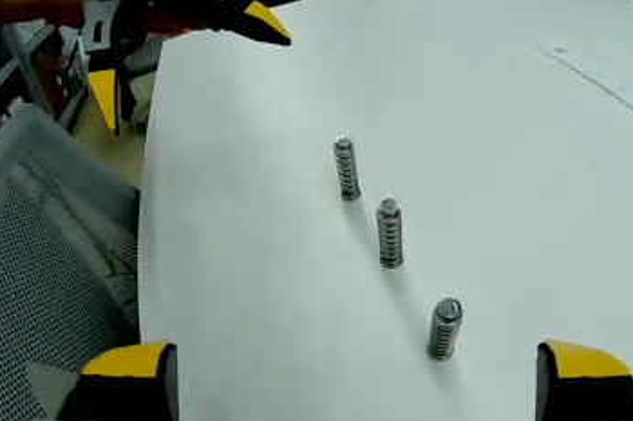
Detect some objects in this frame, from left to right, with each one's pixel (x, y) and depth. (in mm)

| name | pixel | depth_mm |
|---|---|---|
| metal spring | [344, 150] | 292 |
| metal spring | [387, 214] | 237 |
| metal spring | [445, 322] | 182 |

